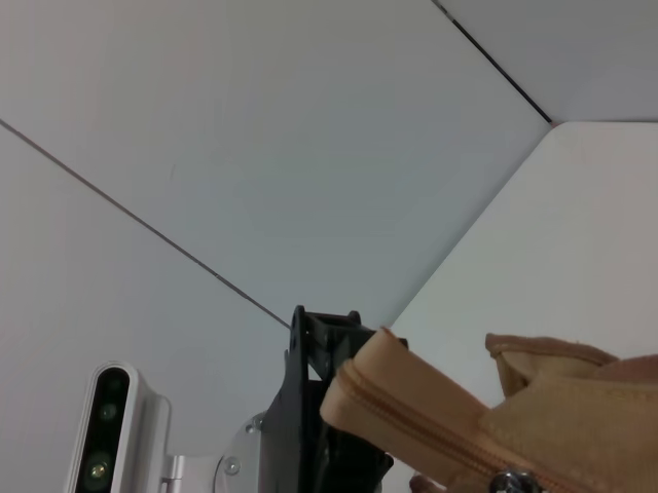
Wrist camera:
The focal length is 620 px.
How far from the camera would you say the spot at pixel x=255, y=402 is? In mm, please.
Roughly 752 mm
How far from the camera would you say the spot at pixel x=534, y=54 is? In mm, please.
Roughly 674 mm
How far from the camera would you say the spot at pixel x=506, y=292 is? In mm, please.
Roughly 632 mm
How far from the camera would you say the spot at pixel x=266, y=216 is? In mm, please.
Roughly 708 mm
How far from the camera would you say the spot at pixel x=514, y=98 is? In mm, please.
Roughly 756 mm
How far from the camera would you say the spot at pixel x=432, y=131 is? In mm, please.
Roughly 740 mm
